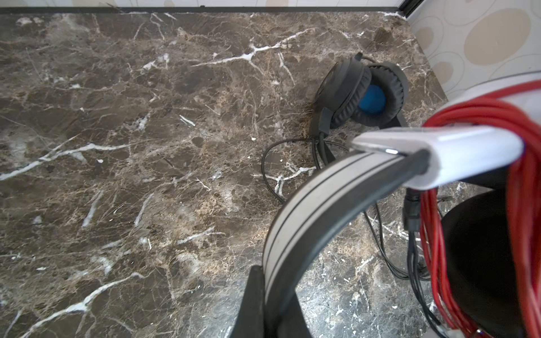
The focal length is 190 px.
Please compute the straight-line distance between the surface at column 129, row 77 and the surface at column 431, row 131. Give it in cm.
35.5 cm
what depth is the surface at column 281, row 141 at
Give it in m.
0.321 m
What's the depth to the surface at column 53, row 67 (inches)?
10.0 in
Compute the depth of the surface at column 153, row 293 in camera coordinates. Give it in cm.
22.6 cm
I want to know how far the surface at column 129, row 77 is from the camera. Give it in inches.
11.0 in
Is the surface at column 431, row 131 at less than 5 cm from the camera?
no
